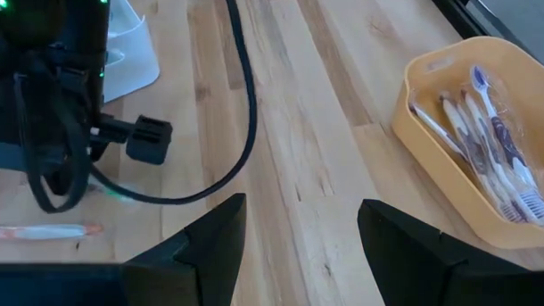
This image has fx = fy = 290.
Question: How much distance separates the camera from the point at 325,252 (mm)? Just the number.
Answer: 270

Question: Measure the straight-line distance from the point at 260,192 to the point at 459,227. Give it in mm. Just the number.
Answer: 203

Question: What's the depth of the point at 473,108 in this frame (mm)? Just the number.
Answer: 323

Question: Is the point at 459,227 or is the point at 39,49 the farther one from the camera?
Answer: point at 459,227

